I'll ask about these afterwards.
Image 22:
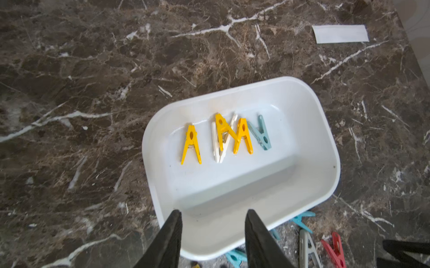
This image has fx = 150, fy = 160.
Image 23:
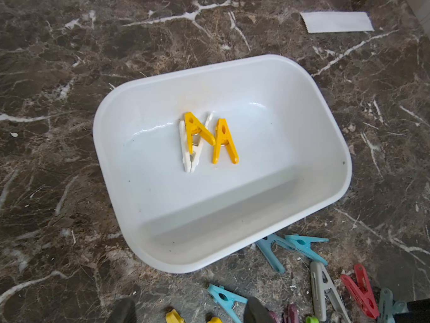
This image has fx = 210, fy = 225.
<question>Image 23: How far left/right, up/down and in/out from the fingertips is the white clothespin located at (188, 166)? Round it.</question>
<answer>0 centimeters left, then 0 centimeters up, then 17 centimeters forward</answer>
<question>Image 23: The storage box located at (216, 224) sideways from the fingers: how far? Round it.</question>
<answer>3 centimeters right</answer>
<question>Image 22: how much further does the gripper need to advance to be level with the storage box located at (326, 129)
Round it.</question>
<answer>about 13 centimeters</answer>
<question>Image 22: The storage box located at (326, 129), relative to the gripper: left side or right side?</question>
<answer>right</answer>
